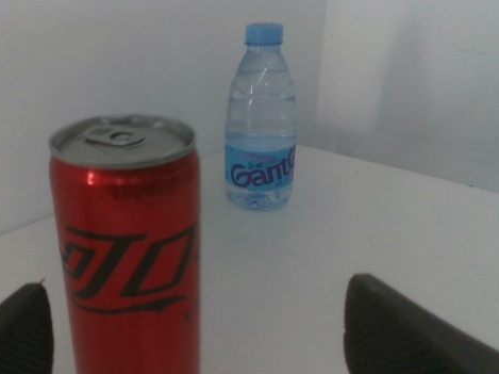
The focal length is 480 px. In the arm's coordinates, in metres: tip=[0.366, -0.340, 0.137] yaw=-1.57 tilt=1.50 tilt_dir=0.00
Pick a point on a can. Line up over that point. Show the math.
Can: at (127, 256)
Spot straight below the gripper: below the image
Offset right in the image ≈ -0.023 m
Offset up in the image ≈ 0.058 m
Image right, in the arm's axes = (cos(yaw), sin(yaw)) = (cos(-1.57), sin(-1.57)) = (0.001, -1.000)
Image up, in the arm's axes = (-sin(yaw), cos(yaw)) = (1.000, 0.001)
Move = offset right · image right + offset up · image up = -0.023 · (0.001, -1.000) + 0.058 · (1.000, 0.001) = (0.058, 0.023) m
Goal = tip + move = (0.366, -0.340) + (0.058, 0.023) = (0.424, -0.317) m
Distance to move = √(0.058² + 0.023²) = 0.062 m
Already lined up (within 0.02 m)? 0.062 ≥ 0.02, so no
